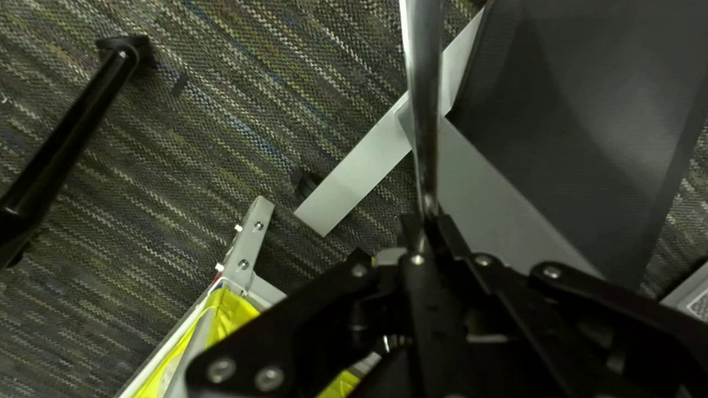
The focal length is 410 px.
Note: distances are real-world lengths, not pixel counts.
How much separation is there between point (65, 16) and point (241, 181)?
419 mm

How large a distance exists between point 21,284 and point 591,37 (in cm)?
124.5

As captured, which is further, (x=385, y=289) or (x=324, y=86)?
(x=324, y=86)

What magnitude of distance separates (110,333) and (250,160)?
23.68 inches

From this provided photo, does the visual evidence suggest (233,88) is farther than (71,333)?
No

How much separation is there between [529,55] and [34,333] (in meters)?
1.249

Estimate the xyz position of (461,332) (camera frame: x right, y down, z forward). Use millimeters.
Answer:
(23, 29, 88)

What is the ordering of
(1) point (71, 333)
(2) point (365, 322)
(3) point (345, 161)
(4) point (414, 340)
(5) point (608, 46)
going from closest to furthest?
(4) point (414, 340)
(2) point (365, 322)
(5) point (608, 46)
(3) point (345, 161)
(1) point (71, 333)

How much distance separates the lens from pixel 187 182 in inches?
33.14

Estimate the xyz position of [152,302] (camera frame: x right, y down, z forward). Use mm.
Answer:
(-482, 246, 967)

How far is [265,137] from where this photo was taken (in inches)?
31.63

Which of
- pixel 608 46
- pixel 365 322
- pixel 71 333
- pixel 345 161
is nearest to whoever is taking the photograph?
pixel 365 322

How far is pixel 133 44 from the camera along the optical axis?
71.8 cm

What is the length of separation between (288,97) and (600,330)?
28.68 inches

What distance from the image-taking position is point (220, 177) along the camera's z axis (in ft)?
2.745

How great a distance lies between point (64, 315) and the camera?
0.984m

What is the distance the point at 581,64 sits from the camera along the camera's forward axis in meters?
0.566

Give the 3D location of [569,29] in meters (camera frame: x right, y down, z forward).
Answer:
(0.292, -0.231, 0.551)

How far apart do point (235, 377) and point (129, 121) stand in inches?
33.27

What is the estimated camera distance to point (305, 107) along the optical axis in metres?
0.779

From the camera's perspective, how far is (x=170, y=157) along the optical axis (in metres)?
0.820

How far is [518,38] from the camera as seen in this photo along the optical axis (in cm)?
55.4

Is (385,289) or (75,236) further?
(75,236)
